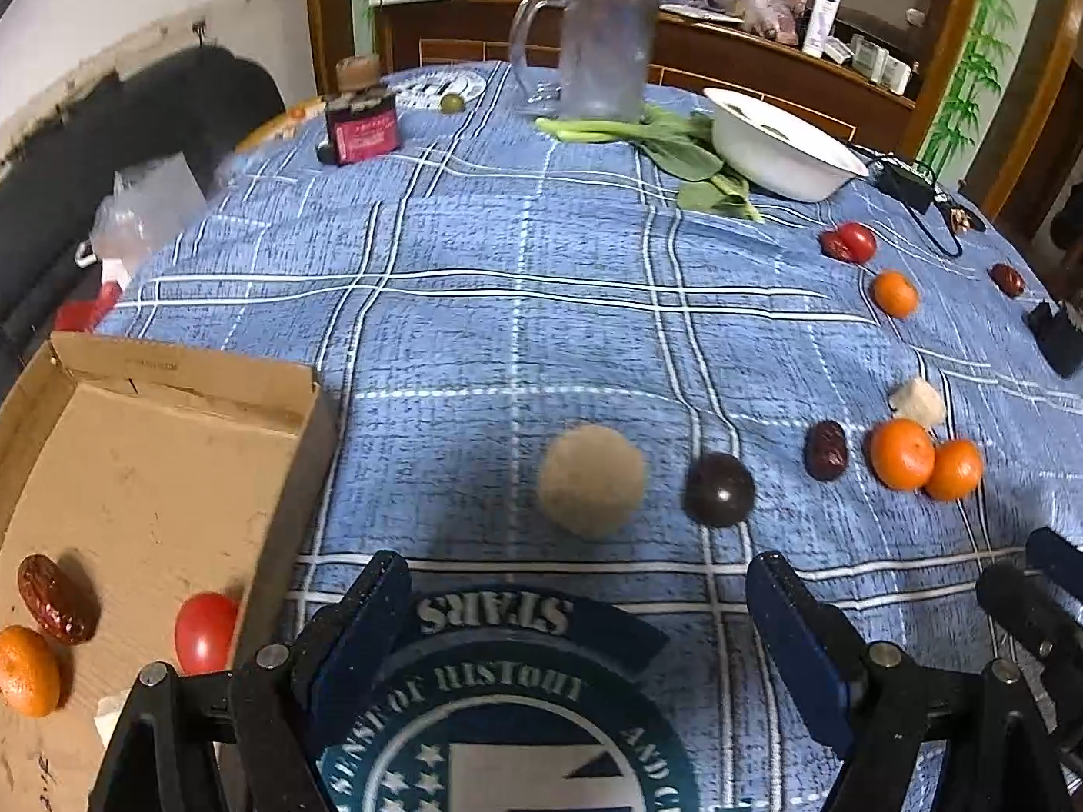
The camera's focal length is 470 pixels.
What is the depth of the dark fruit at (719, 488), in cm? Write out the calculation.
True size ≈ 2.6 cm
Edge pixels: (719, 453), (719, 527)
Apparent size = 527 - 453 = 74 px
Depth = focal length · true size / apparent size = 470 · 2.6 / 74 = 16.5 cm
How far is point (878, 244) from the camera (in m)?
0.32
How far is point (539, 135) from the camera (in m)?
0.34
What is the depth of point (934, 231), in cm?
37.3
